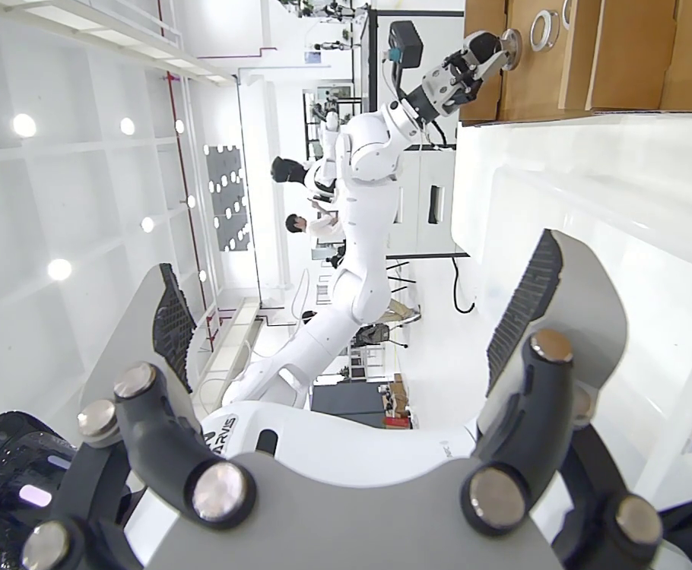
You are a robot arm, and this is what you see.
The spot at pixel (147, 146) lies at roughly 17.9 feet from the camera.
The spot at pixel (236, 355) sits 22.4 feet from the camera.
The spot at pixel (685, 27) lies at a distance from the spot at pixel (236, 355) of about 23.4 feet.
